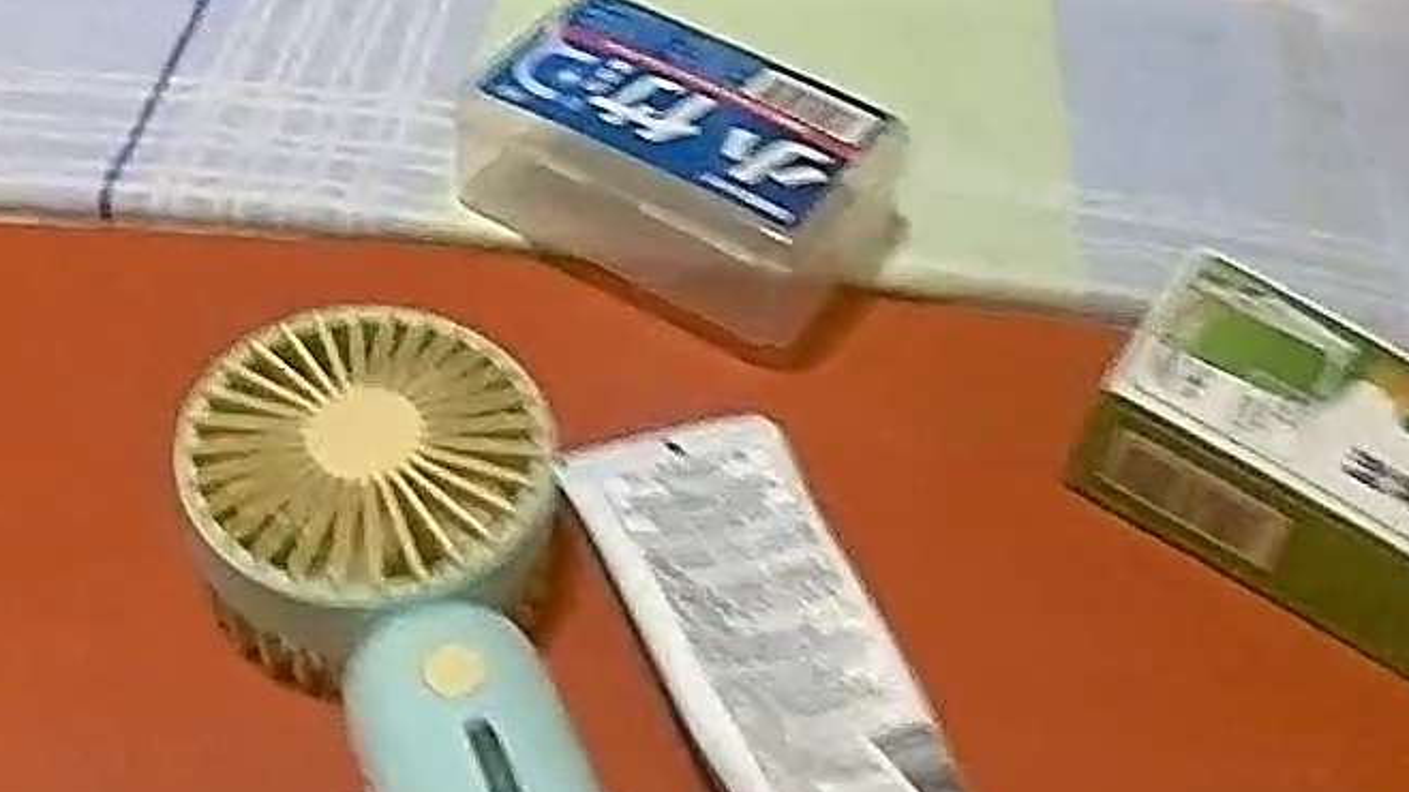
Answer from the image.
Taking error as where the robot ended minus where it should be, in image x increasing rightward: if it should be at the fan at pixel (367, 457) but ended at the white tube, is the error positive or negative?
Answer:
positive
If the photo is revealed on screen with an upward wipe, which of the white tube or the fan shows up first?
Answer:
the white tube
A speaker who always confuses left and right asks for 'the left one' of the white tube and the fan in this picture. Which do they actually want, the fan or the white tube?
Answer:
the white tube
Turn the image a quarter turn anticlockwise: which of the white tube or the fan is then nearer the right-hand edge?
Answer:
the white tube
